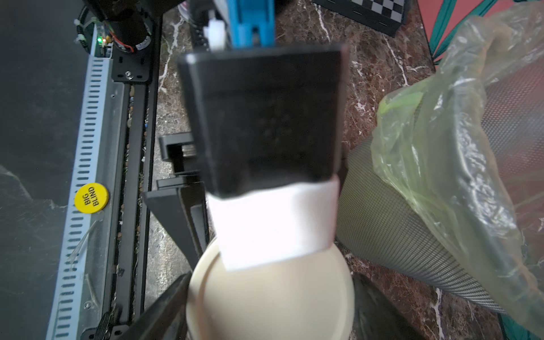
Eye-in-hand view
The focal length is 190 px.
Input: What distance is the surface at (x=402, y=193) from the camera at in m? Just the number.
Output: 0.173
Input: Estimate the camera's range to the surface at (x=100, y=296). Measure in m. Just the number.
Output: 0.313
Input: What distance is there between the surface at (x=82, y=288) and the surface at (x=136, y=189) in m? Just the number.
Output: 0.165
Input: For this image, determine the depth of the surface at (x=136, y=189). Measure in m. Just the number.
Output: 0.355
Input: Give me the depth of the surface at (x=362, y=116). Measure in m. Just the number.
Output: 0.461
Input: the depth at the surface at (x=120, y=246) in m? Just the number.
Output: 0.337
